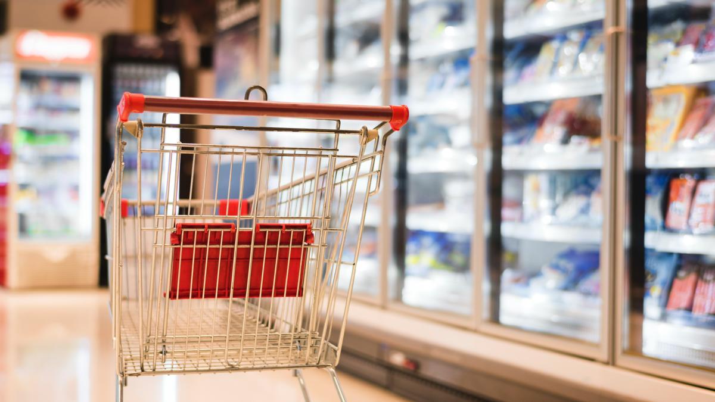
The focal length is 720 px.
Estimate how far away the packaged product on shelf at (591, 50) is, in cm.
301.4
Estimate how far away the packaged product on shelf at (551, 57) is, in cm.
328.7
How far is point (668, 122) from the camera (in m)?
2.66
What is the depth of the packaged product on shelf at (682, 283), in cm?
265.2
